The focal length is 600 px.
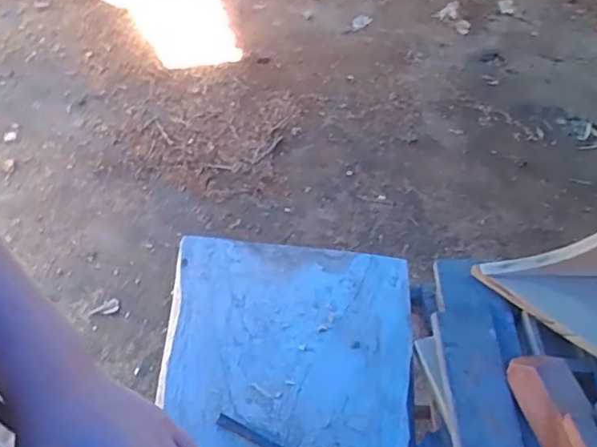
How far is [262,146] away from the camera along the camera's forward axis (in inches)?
79.18

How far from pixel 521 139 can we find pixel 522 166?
17.6 centimetres

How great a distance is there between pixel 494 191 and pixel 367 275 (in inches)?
48.88

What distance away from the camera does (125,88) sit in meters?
2.224

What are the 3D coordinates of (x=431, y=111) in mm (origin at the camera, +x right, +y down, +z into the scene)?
(500, -419, 2262)

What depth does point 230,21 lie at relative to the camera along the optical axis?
2765 millimetres

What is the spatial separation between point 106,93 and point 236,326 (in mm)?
1693

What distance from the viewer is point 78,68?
2.265m

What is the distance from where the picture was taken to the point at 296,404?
0.669 metres

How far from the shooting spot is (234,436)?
62.9 centimetres

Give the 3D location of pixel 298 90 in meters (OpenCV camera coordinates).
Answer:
(0.001, -0.490, 2.252)

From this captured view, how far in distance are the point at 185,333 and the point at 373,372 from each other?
0.756ft

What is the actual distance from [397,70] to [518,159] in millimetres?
696

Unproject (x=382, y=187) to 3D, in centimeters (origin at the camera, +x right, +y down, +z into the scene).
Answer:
(26.9, -11.6, 191.5)

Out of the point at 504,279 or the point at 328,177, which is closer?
the point at 504,279

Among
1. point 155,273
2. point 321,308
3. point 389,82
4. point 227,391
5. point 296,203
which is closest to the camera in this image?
point 227,391

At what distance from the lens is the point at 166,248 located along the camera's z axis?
1.676 meters

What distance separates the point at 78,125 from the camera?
80.65 inches

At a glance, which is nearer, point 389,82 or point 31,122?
point 31,122

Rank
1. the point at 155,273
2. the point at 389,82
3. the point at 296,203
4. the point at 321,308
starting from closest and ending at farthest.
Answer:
1. the point at 321,308
2. the point at 155,273
3. the point at 296,203
4. the point at 389,82

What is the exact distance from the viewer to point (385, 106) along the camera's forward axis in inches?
89.48

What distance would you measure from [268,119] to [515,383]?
1609 millimetres

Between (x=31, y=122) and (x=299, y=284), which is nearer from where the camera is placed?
(x=299, y=284)
